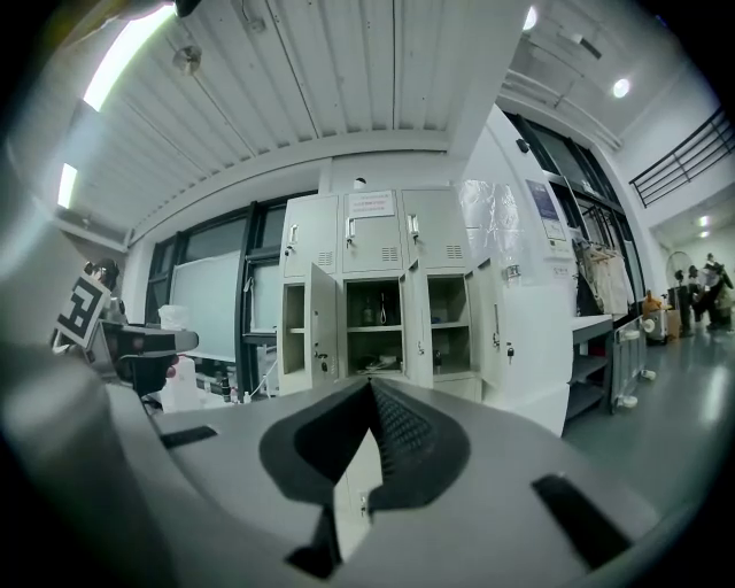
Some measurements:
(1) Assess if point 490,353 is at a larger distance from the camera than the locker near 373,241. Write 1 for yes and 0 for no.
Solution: 0
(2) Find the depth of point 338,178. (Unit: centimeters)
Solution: 137.4 centimetres
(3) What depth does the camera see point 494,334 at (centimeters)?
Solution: 48.1 centimetres
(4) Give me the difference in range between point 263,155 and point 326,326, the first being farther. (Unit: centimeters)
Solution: 80.3 centimetres
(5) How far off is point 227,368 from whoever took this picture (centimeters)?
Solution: 155.5 centimetres
